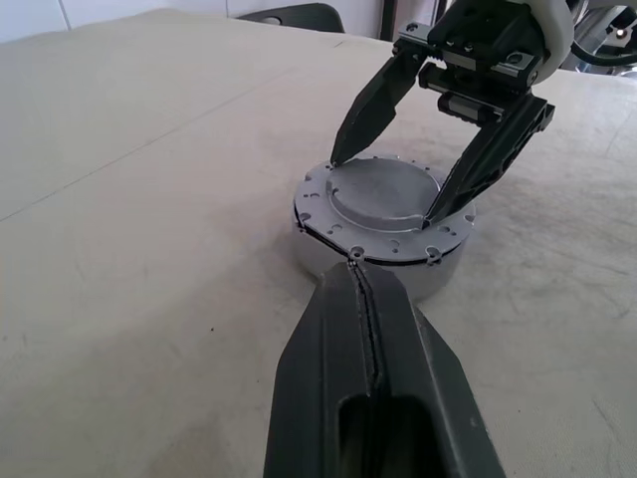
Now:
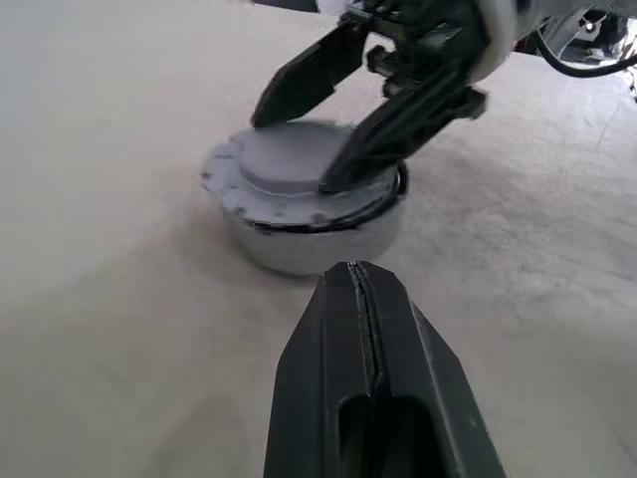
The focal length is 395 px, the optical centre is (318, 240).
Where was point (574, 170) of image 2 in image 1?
[581, 176]
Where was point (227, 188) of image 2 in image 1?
moved
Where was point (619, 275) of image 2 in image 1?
[616, 271]
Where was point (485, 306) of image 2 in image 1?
[487, 295]
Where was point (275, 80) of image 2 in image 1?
moved
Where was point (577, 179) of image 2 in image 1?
[583, 184]
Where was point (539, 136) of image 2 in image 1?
[549, 144]
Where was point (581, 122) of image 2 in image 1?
[592, 131]
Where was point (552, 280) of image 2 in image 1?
[552, 274]
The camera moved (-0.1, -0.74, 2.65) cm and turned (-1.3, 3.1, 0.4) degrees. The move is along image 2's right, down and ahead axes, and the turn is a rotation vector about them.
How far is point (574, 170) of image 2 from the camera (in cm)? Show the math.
Same point in image 1: (581, 176)
Lens distortion: small
With the camera's turn undone = (581, 176) rotated by (1.3, -3.1, -0.4) degrees = (552, 167)
Parallax in x = 552 - 574 = -22 px
Pixels from centre = 552 - 318 = 234 px
Depth = (focal length * move right - pixels from centre * move ahead) / parallax = (395 * (-0.1) - 234 * 2.65) / (-22) = (-39.5 - 620.1) / (-22) = -659.6 / (-22) = 30.0 cm
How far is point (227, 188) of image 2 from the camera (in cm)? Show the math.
Same point in image 1: it moved, so can't triangulate
Depth ~ 18.0 cm
